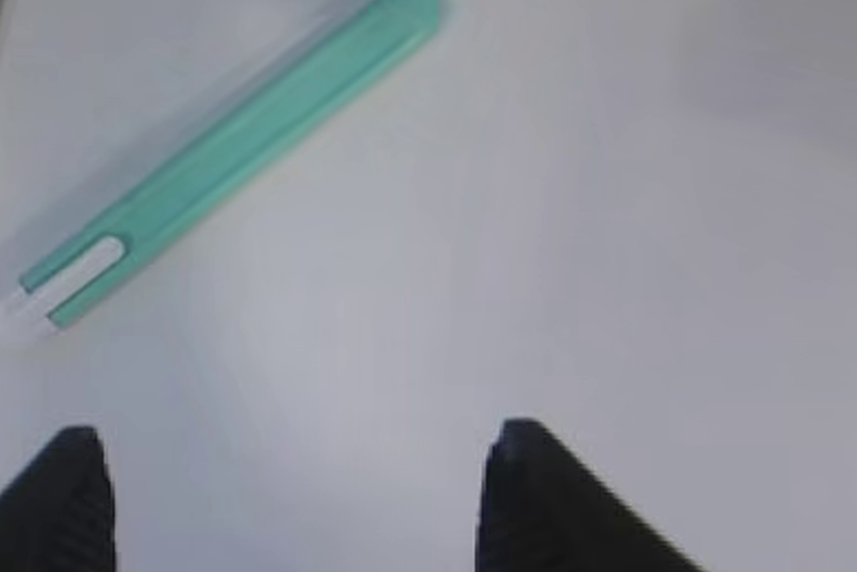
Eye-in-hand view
Measured left/right from the fingertips, the teal knife seen at 228,146 sits 1 centimeter left.
Looking through the camera, the teal knife seen at 228,146 is about 25 centimeters away.
